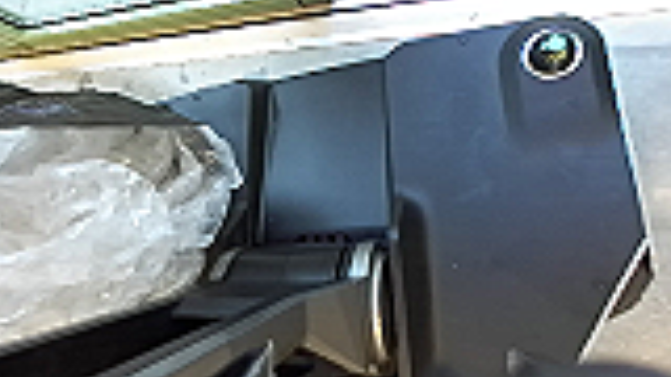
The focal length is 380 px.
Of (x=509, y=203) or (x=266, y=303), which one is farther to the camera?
(x=509, y=203)

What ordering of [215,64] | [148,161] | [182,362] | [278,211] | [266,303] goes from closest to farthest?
[182,362] → [266,303] → [148,161] → [278,211] → [215,64]

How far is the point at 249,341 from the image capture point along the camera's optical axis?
0.218 metres

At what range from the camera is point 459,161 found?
0.388 metres

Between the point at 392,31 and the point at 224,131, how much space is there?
0.389 m

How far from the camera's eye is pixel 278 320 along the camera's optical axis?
0.241 metres

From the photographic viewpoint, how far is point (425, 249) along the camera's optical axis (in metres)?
0.383

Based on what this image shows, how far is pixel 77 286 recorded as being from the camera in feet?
0.921

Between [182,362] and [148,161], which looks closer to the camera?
[182,362]

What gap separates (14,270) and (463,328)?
36.2 cm

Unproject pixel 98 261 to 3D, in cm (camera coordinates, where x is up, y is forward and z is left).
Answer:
(-5.4, 28.3, 17.5)

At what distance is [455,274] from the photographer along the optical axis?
1.218 feet

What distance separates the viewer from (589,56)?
36.0 cm

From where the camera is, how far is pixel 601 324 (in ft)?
1.091

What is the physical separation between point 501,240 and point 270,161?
30.1 centimetres

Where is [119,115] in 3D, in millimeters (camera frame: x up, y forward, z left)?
(59, 303, 172)

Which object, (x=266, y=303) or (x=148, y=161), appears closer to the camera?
(x=266, y=303)

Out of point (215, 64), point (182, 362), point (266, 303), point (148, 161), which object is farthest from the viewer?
point (215, 64)

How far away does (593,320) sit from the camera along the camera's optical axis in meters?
0.333

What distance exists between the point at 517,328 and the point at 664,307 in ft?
1.291

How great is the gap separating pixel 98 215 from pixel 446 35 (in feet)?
1.238

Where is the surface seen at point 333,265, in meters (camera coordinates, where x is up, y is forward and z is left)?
(-0.073, 0.357, 0.002)

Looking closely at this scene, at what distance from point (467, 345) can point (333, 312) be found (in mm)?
146
